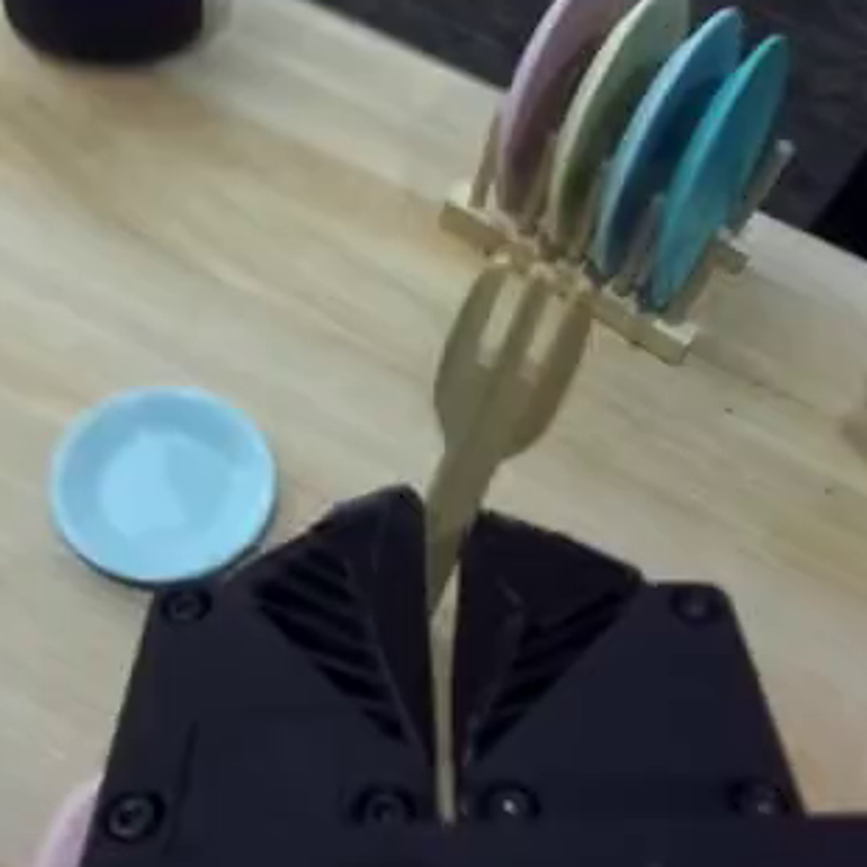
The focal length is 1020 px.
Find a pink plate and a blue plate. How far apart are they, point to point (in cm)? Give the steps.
Pink plate: pixel (585, 12), depth ~ 39.0 cm
Blue plate: pixel (163, 460), depth ~ 38.3 cm
Gap across the image ~ 23.3 cm
Depth gap = 39.0 - 38.3 = 0.7 cm
Straight-line distance = sqrt(gap across the image**2 + depth gap**2) = sqrt(23.3**2 + 0.7**2) = 23.3 cm
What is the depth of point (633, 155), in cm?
37.9
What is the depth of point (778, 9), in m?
1.989
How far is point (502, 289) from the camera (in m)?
0.192
